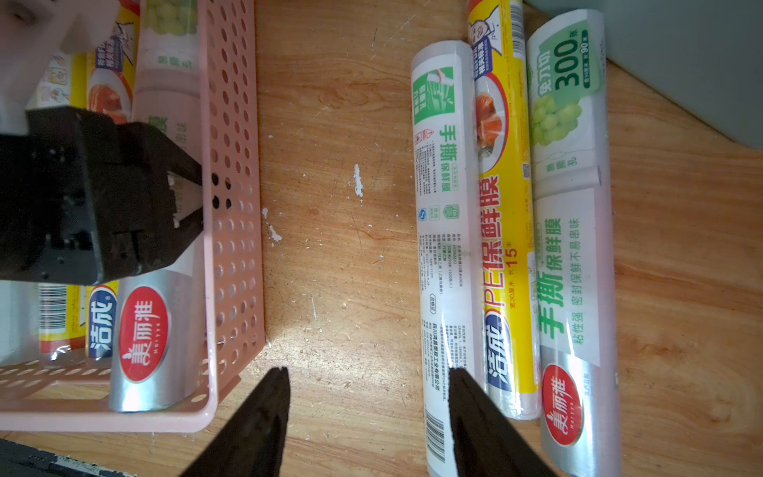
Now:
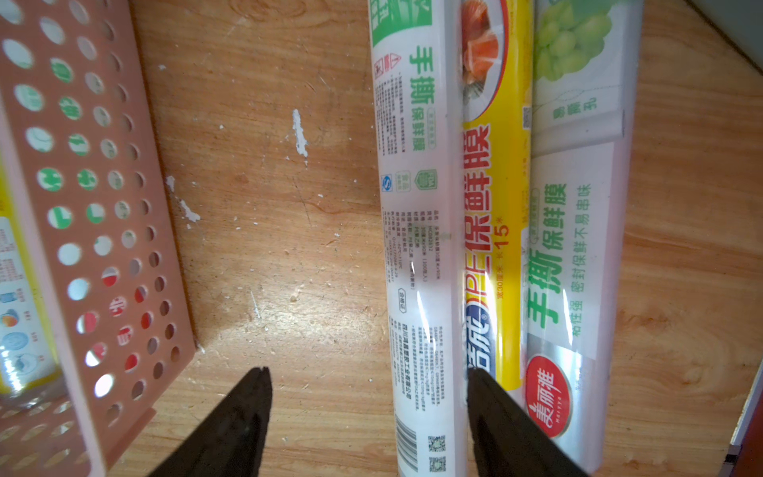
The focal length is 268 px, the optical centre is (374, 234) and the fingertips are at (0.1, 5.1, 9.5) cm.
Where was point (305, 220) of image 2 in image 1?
[357, 244]
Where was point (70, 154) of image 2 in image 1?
[223, 188]
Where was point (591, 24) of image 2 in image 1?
[567, 109]
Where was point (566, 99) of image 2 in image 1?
[555, 158]
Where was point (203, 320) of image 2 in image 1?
[273, 319]
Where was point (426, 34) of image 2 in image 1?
[451, 117]
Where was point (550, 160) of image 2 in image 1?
[547, 201]
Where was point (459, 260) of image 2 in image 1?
[479, 276]
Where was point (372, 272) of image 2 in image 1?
[408, 288]
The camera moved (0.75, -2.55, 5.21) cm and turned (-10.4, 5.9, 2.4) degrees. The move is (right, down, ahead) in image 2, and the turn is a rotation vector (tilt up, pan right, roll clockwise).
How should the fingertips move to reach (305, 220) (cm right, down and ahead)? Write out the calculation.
In image 1: (357, 244)
Lens distortion: small, but non-square pixels can throw off triangulation
Estimated depth ≈ 18.5 cm
Right of the camera = (x − centre x) × depth / focal length = (305 − 374) × 18.5 / 268 = -4.8 cm
Down from the camera = (y − centre y) × depth / focal length = (220 − 234) × 18.5 / 268 = -1.0 cm
From the fingertips = (right, down, depth) − fingertips = (-4.8, -1.0, 18.5) − (0.1, 5.1, 9.5) = (-4.9, -6.1, 9.0) cm
Between the fingers? no
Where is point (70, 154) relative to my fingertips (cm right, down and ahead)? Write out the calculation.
In image 1: (223, 188)
Lens distortion: small
Without the rotation = (223, 188) rotated by (10.4, -5.9, -2.4) degrees = (172, 138)
Parallax in x = 172 − 70 = 102 px
Pixels from centre = 172 − 374 = -202 px
Depth = (focal length × move right − pixels from centre × move ahead) / parallax = (268 × 0.75 − (-202) × 5.21) / 102 = (201 − (-1052.42)) / 102 = 1253.42 / 102 = 12.3 cm
Right of the camera ≈ -14.0 cm
Down from the camera ≈ -3.4 cm
From the fingertips = (right, down, depth) − fingertips = (-14.0, -3.4, 12.3) − (0.1, 5.1, 9.5) = (-14.1, -8.5, 2.8) cm
Between the fingers? no
